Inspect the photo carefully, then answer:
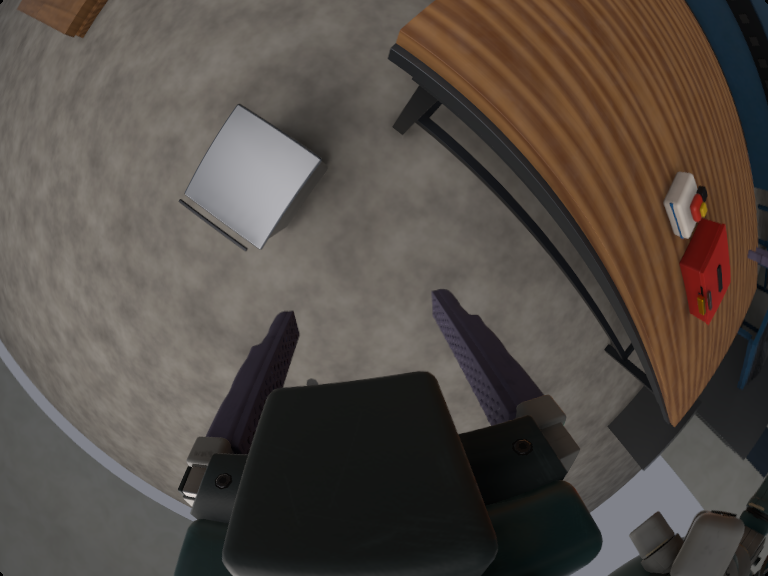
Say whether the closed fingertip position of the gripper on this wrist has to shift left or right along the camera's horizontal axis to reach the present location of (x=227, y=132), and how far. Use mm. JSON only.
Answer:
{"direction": "left", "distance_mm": 488}

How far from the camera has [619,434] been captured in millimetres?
1945

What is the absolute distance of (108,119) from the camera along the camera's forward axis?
0.869 m

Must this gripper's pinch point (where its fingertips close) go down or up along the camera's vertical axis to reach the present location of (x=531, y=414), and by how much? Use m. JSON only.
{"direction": "down", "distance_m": 0.021}

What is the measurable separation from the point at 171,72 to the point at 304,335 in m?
1.578

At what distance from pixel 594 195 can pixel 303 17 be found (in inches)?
54.63

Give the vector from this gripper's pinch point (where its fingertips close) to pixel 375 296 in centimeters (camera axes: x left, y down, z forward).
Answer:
(2.9, 2.6, 121.7)

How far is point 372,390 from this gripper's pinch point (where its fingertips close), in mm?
122

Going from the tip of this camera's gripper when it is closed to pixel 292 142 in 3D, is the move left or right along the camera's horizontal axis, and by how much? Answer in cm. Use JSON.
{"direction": "left", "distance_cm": 26.8}

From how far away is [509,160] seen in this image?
19.37 inches

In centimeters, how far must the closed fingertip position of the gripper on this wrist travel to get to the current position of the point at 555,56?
57.8

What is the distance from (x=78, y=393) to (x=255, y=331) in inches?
92.76

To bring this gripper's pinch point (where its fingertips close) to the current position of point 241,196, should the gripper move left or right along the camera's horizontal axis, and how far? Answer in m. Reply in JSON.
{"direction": "left", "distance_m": 0.445}

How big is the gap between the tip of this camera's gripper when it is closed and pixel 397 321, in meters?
1.287

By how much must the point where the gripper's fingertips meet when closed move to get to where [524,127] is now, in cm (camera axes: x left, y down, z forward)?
(-24.8, -28.5, 22.5)

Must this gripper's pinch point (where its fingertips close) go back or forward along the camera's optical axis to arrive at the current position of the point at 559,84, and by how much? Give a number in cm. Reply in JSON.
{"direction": "forward", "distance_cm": 19.5}

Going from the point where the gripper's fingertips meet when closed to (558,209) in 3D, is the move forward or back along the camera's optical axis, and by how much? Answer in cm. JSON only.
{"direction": "forward", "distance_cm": 33.6}

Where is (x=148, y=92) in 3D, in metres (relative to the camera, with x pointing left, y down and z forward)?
(1.214, -1.008, 0.876)

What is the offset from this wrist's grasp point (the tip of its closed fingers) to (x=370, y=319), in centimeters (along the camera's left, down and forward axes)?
(5.5, 14.2, 125.8)

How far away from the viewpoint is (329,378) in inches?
60.40
